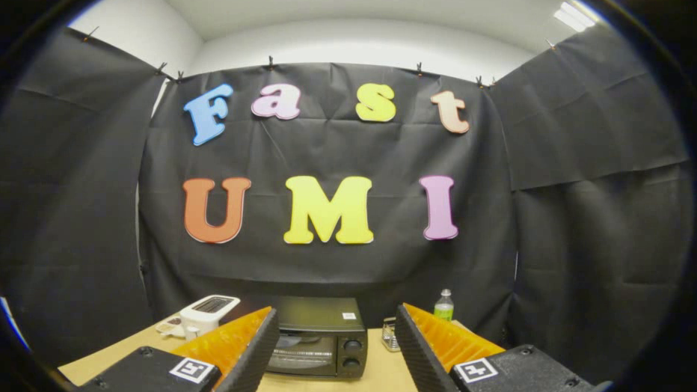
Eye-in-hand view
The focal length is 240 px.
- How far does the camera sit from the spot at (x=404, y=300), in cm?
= 86.3
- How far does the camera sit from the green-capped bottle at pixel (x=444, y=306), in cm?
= 58.2
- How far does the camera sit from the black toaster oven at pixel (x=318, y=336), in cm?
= 40.7
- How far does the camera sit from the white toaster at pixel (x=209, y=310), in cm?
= 51.3
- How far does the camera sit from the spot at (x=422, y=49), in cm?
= 127.4
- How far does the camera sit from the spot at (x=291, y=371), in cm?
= 41.1
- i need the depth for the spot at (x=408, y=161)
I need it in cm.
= 103.5
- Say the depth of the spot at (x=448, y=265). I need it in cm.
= 90.9
